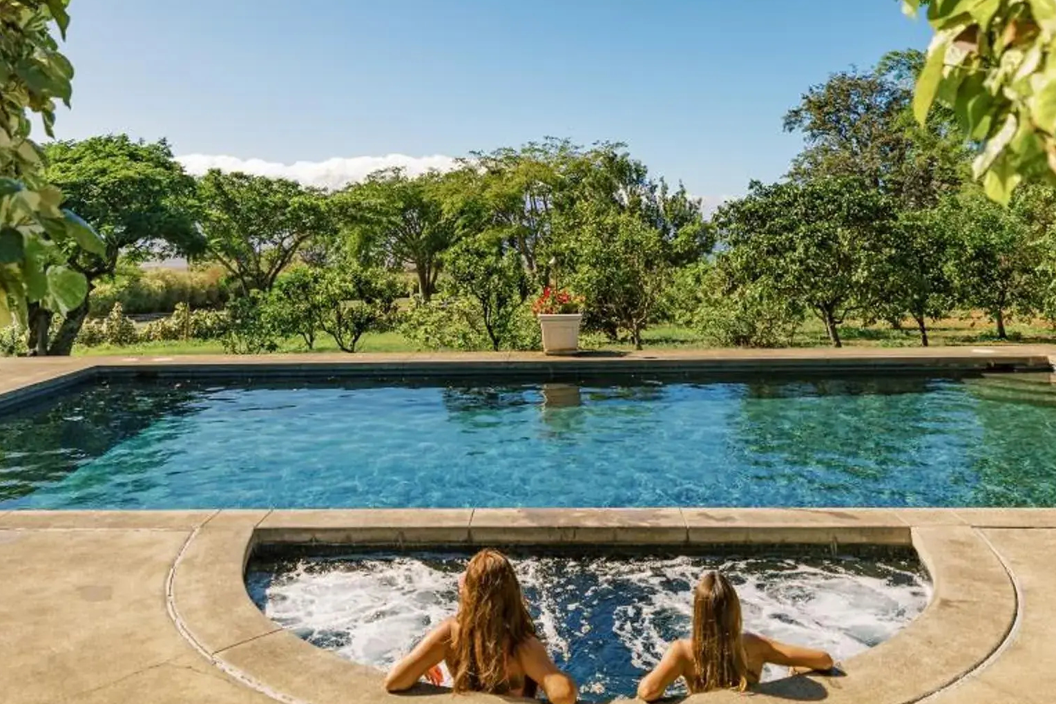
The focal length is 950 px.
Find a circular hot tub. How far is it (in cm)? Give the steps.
Location: (596, 615)
Opposite edges: (167, 609), (1012, 621)
Span in the image = √((1012 − 167)² + (621 − 609)²) = 845 px
Physical span ≈ 370.0 cm
Distance = focal length × physical span ÷ span in the image = 950 × 370.0 ÷ 845 = 416.0 cm
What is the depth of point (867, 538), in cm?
434.0
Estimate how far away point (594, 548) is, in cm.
448.0
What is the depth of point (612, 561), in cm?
449.8
